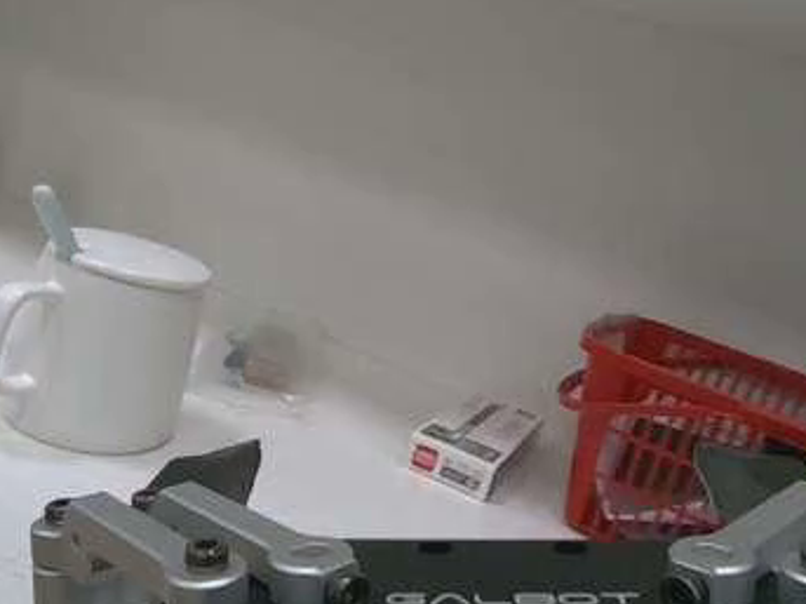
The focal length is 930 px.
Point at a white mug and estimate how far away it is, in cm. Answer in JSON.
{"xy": [104, 344], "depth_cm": 44.9}
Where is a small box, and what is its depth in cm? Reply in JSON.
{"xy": [471, 445], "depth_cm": 57.7}
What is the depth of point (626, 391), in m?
0.53
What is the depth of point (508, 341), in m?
0.74
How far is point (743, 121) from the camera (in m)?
0.67
